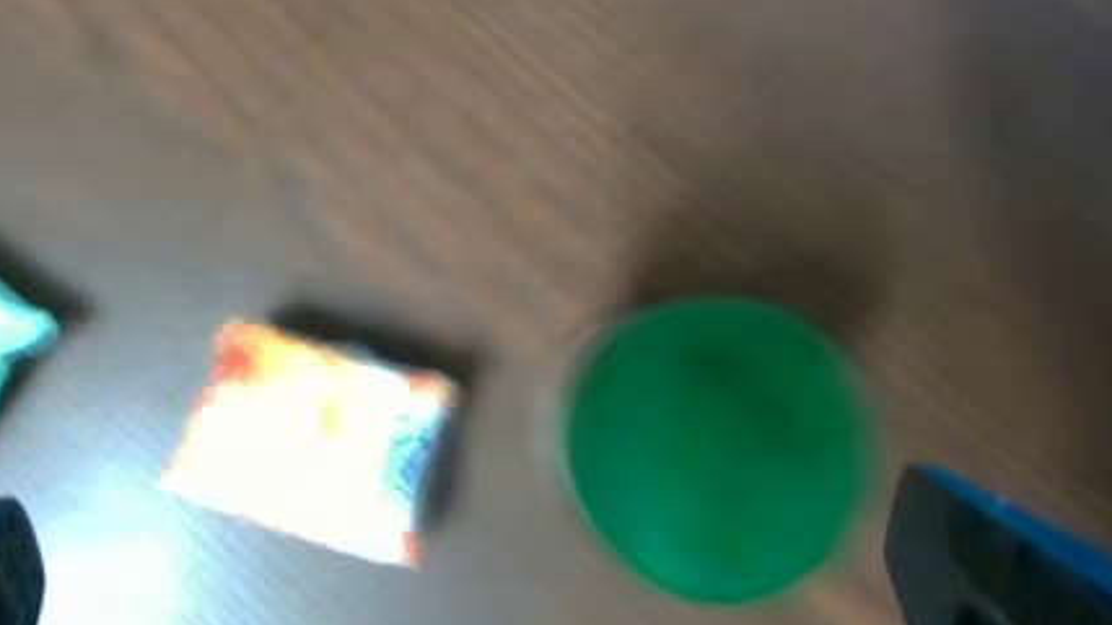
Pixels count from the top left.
If a flashlight at the green-lidded jar were aimed straight at the orange packet at (314, 442), which way across the photo would its beam point, right or left?
A) left
B) right
Answer: A
Seen from the camera, does reaching the orange packet at (314, 442) from its left put the hand between the green-lidded jar and the orange packet at (314, 442)?
A) no
B) yes
Answer: A
